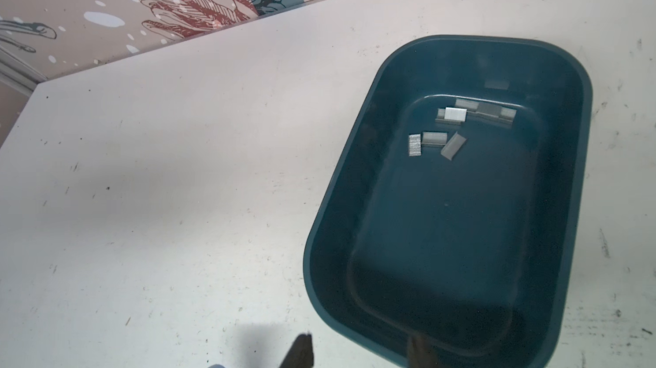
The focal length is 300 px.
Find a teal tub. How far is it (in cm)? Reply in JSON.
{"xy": [326, 238], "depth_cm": 23.5}
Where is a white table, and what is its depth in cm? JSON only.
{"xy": [167, 192], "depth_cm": 37.8}
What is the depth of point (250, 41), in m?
0.460
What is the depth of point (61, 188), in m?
0.444
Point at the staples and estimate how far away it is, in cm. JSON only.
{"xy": [434, 139], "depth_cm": 29.4}
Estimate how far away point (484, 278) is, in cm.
23.6
